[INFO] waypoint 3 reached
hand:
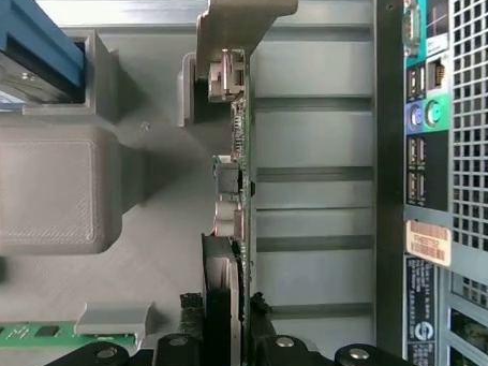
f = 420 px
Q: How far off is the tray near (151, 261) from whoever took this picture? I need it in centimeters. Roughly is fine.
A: About 23 cm
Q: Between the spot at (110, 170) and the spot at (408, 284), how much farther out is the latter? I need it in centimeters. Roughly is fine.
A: About 14 cm
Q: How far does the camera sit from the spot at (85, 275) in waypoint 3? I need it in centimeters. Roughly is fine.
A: About 23 cm
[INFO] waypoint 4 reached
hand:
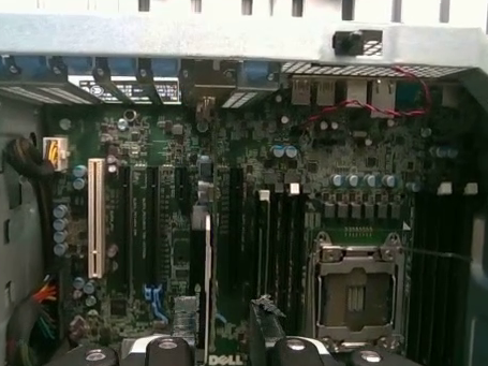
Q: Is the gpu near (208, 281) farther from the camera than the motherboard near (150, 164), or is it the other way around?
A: The motherboard
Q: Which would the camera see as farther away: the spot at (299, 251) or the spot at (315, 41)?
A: The spot at (299, 251)
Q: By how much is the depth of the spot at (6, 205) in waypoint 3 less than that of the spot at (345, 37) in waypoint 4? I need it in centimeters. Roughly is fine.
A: 8 cm
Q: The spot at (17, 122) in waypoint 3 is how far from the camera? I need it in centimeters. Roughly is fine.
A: About 22 cm
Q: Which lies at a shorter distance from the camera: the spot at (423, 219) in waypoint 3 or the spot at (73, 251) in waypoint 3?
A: The spot at (73, 251) in waypoint 3
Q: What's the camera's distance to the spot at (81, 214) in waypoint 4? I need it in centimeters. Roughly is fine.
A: About 30 cm
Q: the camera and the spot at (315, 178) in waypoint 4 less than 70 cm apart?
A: Yes
